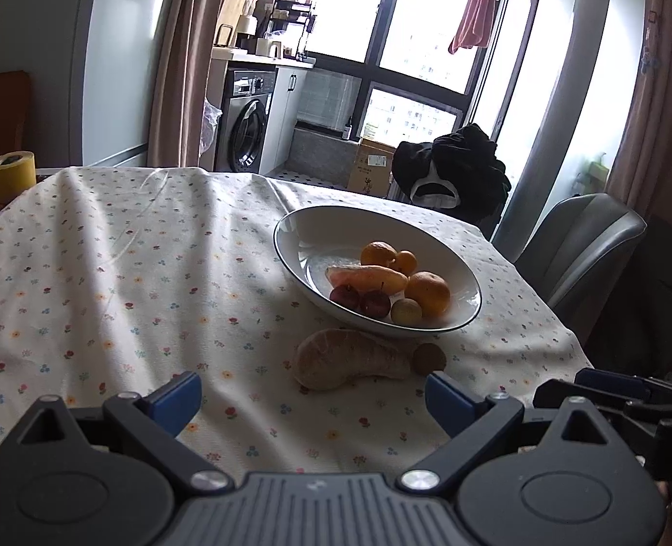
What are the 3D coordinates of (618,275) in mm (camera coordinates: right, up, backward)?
(1058, 6, -1039)

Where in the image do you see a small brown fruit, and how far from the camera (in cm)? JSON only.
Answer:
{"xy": [429, 357], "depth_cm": 27.0}

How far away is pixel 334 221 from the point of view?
1.289 ft

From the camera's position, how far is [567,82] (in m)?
0.970

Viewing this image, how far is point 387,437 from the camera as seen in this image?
0.214 meters

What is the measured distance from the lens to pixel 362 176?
2472 mm

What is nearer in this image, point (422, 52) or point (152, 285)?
point (152, 285)

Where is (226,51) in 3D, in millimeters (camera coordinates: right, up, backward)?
(-455, 968, -1294)

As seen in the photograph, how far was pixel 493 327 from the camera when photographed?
13.90 inches

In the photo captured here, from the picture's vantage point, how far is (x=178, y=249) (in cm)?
32.2

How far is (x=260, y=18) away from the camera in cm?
221.8

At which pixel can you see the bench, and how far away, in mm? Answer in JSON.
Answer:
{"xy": [126, 281], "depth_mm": 265}

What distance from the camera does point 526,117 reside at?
1.456 metres

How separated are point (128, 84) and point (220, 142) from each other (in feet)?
2.461

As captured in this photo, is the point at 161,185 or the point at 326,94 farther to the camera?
the point at 326,94

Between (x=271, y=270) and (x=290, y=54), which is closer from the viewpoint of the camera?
(x=271, y=270)

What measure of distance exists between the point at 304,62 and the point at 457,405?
2.814m

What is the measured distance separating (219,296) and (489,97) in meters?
2.422

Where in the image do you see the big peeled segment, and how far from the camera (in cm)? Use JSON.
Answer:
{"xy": [351, 366], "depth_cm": 24.3}

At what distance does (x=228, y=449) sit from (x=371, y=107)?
2.885 m
